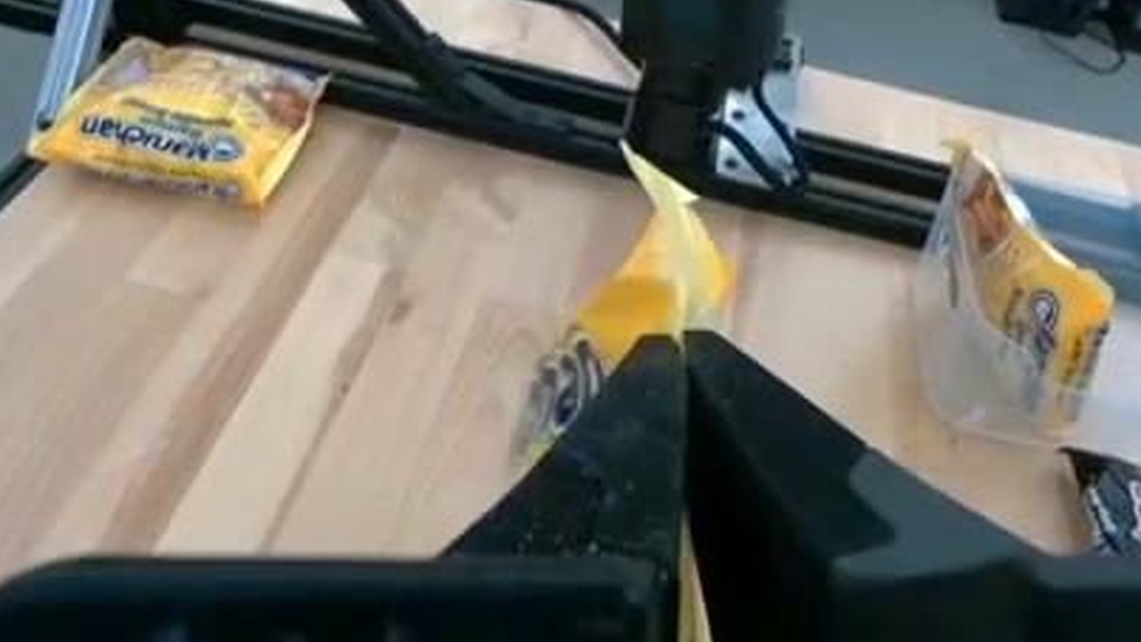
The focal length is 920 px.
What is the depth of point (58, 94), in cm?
55.0
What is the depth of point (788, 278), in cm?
56.1
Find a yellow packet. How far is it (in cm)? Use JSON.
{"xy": [185, 120], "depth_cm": 54.0}
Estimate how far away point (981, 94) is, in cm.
234.5
